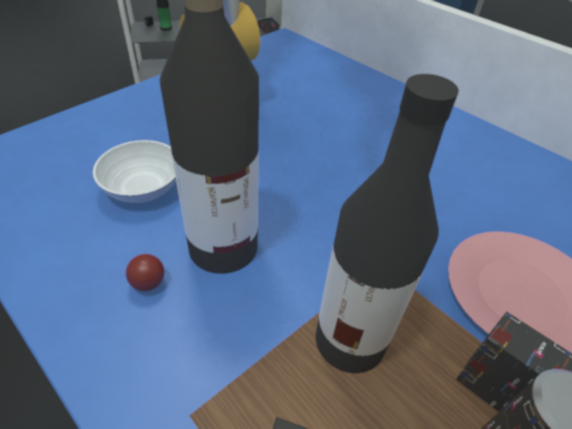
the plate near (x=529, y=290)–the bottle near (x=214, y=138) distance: 412 mm.
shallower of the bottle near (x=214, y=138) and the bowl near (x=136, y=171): The bottle.
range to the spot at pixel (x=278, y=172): 657 mm.
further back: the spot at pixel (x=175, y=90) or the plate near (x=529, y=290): The plate near (x=529, y=290).
